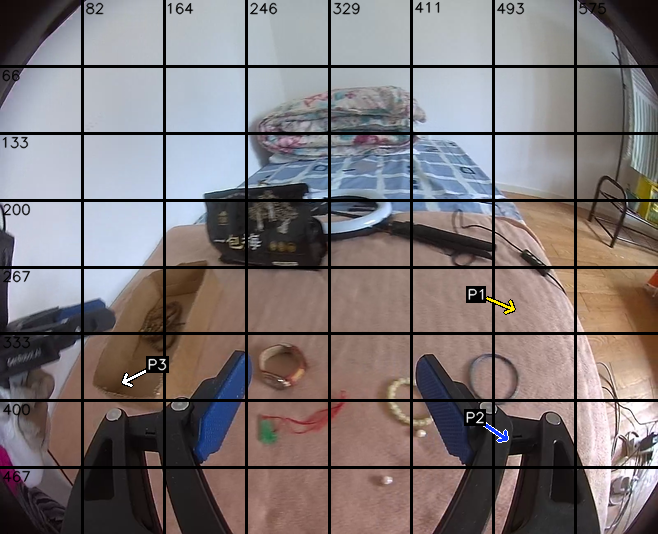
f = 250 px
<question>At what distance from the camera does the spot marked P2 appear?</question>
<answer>Roughly 50 millimeters</answer>
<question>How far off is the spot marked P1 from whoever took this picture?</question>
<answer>Roughly 307 millimeters</answer>
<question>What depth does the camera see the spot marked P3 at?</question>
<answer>Roughly 290 millimeters</answer>
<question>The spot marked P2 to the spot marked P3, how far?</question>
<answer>Roughly 475 millimeters</answer>
